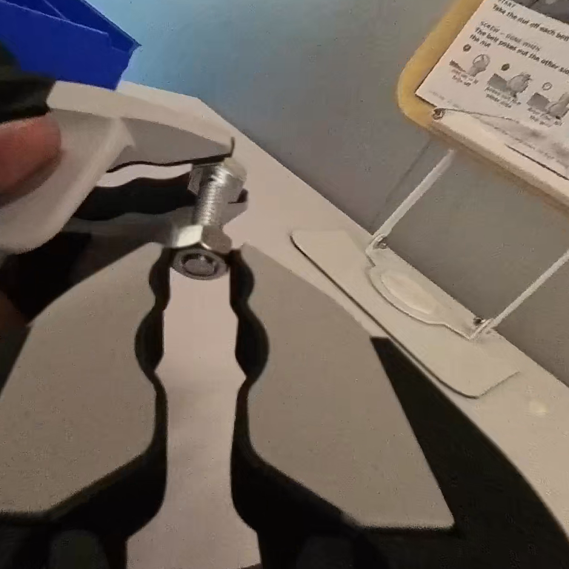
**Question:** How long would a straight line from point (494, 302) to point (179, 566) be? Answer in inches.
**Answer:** 19.2

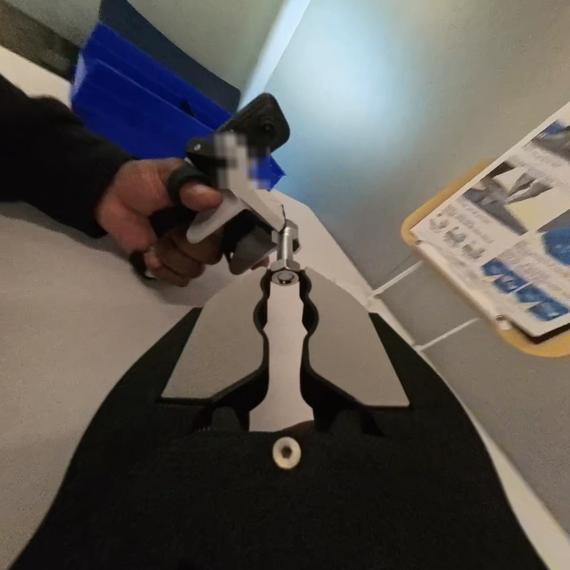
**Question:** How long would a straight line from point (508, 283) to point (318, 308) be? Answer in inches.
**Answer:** 18.0

